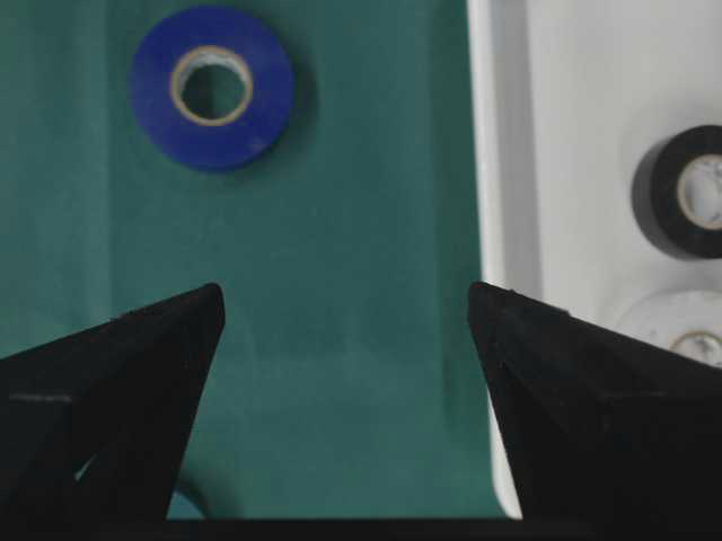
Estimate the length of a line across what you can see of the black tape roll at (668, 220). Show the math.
Actual size ≈ 5.9 cm
Opposite edges: (676, 135), (676, 256)
Size in pixels = 256 − 135 = 121 px
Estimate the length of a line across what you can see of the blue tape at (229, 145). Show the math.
Actual size ≈ 7.3 cm
Opposite edges: (131, 87), (292, 87)
Size in pixels = 292 − 131 = 161 px
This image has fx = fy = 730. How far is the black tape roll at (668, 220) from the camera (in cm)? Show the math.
Distance = focal length × actual size / size in pixels = 730 × 5.9 / 121 = 35.6 cm
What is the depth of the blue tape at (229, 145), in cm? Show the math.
Distance = focal length × actual size / size in pixels = 730 × 7.3 / 161 = 33.1 cm
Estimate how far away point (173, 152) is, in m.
0.333
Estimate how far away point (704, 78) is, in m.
0.382
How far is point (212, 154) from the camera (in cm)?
33.5
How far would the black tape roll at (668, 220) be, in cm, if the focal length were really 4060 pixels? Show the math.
Distance = focal length × actual size / size in pixels = 4060 × 5.9 / 121 = 198.0 cm
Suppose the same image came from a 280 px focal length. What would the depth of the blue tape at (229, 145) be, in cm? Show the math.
Distance = focal length × actual size / size in pixels = 280 × 7.3 / 161 = 12.7 cm
